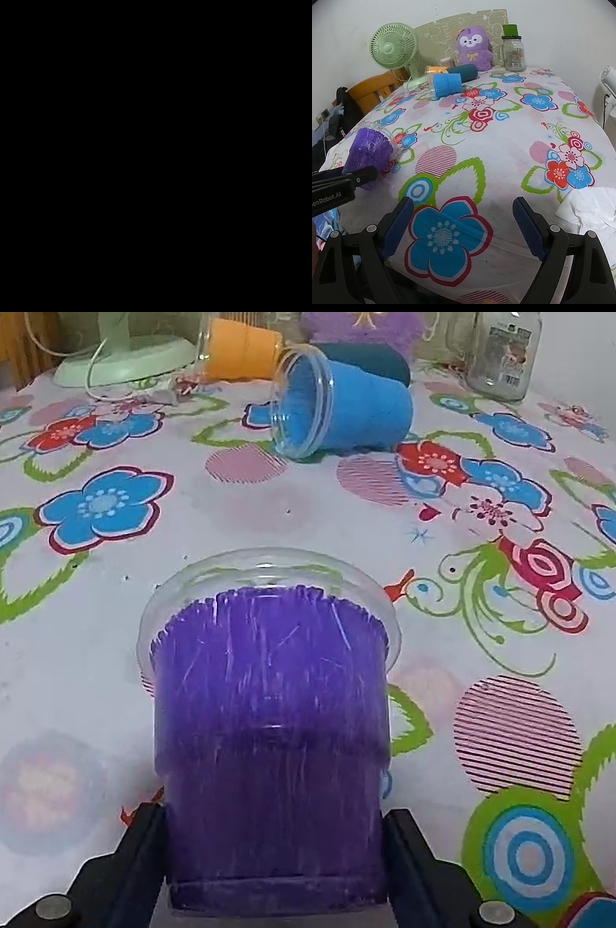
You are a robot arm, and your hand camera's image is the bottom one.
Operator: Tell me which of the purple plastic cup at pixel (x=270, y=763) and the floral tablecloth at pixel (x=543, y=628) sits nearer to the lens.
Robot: Pretty sure it's the purple plastic cup.
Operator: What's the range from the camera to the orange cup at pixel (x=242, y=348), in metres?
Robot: Close to 0.413 metres.
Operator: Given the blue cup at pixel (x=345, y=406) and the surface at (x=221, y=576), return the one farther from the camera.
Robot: It would be the blue cup at pixel (x=345, y=406).
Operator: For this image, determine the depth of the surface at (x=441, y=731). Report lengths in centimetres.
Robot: It's roughly 17.5 centimetres from the lens.
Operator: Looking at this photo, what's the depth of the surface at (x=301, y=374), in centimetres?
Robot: Somewhere near 31.4 centimetres.
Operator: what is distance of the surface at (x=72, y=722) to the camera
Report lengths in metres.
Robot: 0.165 metres from the camera.
